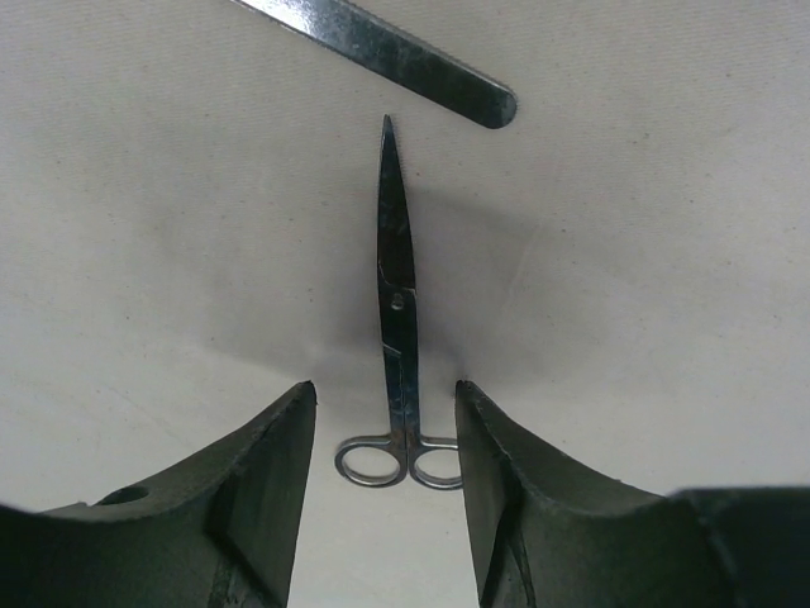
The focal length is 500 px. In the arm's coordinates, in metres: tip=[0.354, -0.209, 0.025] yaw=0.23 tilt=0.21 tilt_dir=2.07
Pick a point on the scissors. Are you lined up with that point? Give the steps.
Scissors: pixel (406, 443)
Spot straight below the gripper: (387, 377)
Offset right in the image ≈ 0.007 m
Offset up in the image ≈ -0.031 m
Image right, in the arm's axes = (cos(yaw), sin(yaw)) = (cos(0.23), sin(0.23)) = (0.974, 0.228)
Image up, in the arm's axes = (-sin(yaw), cos(yaw)) = (-0.228, 0.974)
Move = offset right · image right + offset up · image up = 0.007 · (0.974, 0.228) + (-0.031) · (-0.228, 0.974) = (0.014, -0.029) m
Target = tip + move = (0.354, -0.209) + (0.014, -0.029) = (0.368, -0.238) m
Distance to move = √(0.014² + (-0.029)²) = 0.032 m
Lined up (within 0.02 m)? 0.032 ≥ 0.02, so no
